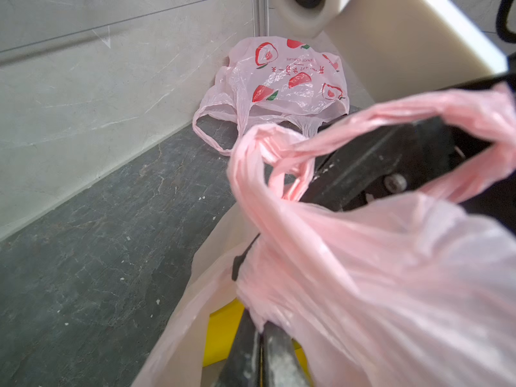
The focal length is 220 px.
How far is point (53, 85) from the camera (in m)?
0.370
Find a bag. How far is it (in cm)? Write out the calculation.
Pixel: (278, 82)
Edge pixels: (200, 104), (343, 73)
Apparent size = sqrt((343 - 200)^2 + (104 - 73)^2) = 146 px
True size: about 36.8 cm
Distance from the camera = focal length * true size / apparent size = 220 * 36.8 / 146 = 55.5 cm
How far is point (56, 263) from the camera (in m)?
0.333
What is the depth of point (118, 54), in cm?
42.9
